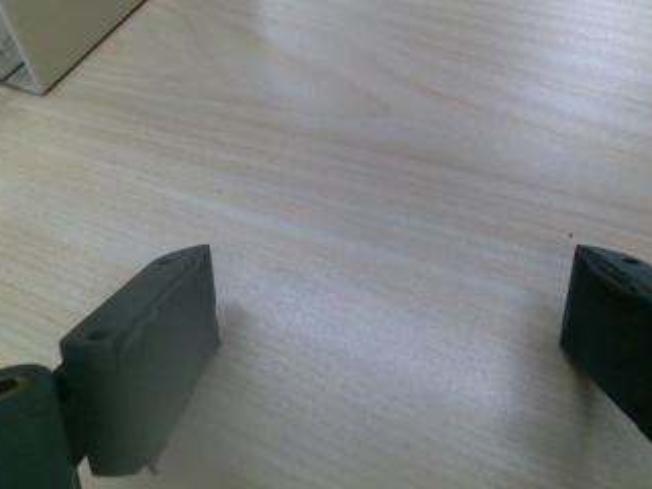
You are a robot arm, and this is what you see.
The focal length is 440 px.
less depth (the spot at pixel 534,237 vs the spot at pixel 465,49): The spot at pixel 534,237.
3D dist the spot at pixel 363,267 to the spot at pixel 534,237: 6 cm.
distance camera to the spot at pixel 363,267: 14 cm.
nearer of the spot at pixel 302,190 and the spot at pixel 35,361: The spot at pixel 35,361.
